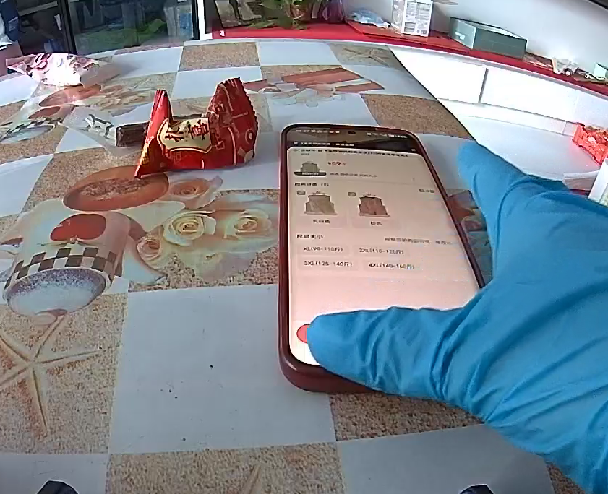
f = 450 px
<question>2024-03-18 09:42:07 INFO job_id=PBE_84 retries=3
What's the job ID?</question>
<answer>PBE_84</answer>
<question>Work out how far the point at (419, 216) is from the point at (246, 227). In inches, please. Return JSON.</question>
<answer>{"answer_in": 3}</answer>
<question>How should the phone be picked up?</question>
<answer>Grip its side edges gently, avoiding the screen.</answer>
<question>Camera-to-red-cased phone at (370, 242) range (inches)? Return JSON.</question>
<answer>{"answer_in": 7}</answer>
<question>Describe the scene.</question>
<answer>A blue-gloved hand reaches over a smartphone lying on a table, with the phone's screen lit and showing a page with Chinese text. The table covering has a checkered pattern printed with roses, a starfish and other pictures, and a shiny red wrapped packet sits near the phone. Behind it are a red-topped surface with assorted items and some white drawers or panels.</answer>
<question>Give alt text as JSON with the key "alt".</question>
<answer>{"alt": "A blue-gloved hand over a lit smartphone on a patterned table, near a red wrapped packet"}</answer>
